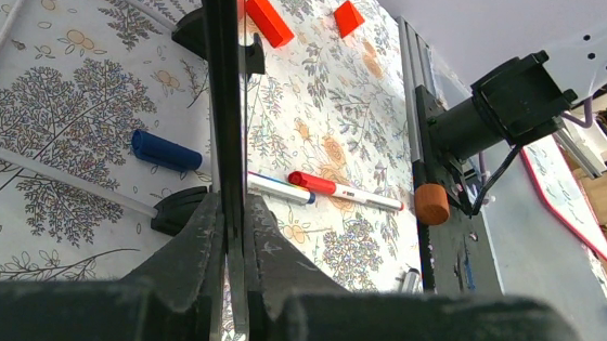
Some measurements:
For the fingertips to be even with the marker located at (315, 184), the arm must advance 12 cm.
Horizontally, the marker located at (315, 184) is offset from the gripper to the right.
